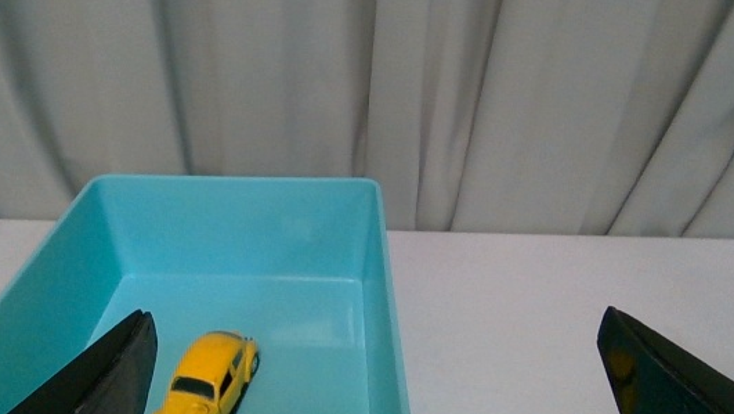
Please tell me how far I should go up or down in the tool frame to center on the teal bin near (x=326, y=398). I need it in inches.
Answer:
down 9.6in
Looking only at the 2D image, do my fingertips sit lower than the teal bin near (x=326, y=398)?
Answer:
no
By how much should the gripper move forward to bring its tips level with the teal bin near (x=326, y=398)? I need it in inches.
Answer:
7.3in
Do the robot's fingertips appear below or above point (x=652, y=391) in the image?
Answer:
above
